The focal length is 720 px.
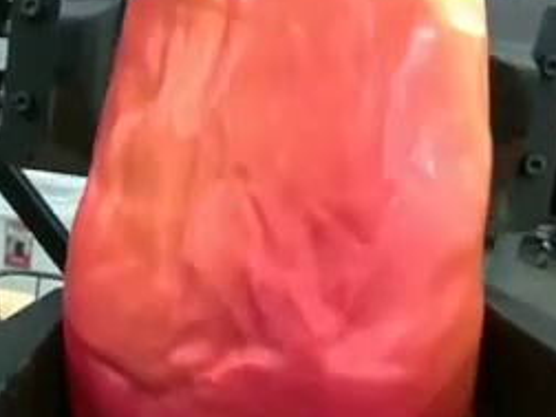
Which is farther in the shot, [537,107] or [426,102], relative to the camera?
[537,107]

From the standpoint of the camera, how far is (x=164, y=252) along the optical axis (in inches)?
3.20

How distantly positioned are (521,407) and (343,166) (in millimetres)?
38

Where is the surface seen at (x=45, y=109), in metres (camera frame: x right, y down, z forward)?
(-0.060, -0.026, 0.178)

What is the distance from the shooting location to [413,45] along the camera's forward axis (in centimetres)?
8.4

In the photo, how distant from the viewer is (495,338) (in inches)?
3.76

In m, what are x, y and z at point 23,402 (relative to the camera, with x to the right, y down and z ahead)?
(-0.028, 0.021, 0.077)

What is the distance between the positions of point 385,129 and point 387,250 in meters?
0.014

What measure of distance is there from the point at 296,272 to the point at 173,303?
14 mm

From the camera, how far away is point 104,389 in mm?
83

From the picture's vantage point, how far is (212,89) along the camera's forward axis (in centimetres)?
8.2

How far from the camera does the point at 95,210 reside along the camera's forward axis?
87 mm

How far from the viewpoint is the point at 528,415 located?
90 millimetres

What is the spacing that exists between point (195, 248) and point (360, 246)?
1.9 cm

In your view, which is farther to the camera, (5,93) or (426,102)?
(5,93)

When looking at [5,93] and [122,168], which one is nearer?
[122,168]

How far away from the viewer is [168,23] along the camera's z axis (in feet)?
0.277

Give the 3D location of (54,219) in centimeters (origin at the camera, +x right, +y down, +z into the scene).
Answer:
(-18.3, 0.9, 56.4)

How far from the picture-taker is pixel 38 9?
0.570ft

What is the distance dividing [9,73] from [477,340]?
0.448 feet
